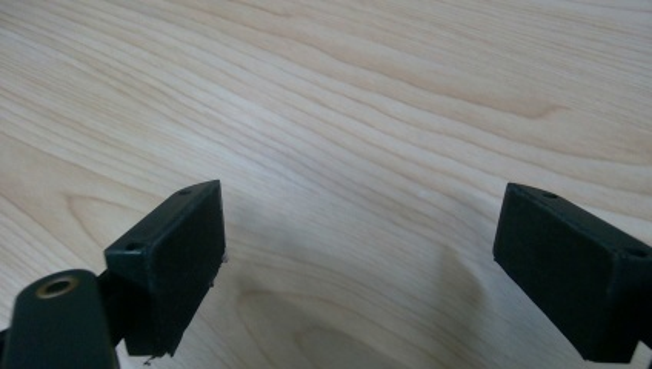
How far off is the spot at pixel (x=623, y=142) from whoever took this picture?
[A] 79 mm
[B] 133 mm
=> [B] 133 mm
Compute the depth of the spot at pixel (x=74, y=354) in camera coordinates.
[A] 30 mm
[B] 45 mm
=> [B] 45 mm
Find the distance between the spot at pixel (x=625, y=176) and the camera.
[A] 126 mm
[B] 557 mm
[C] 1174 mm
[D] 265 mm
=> [A] 126 mm
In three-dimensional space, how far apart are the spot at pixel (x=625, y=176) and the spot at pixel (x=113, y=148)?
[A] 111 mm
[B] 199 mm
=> [B] 199 mm
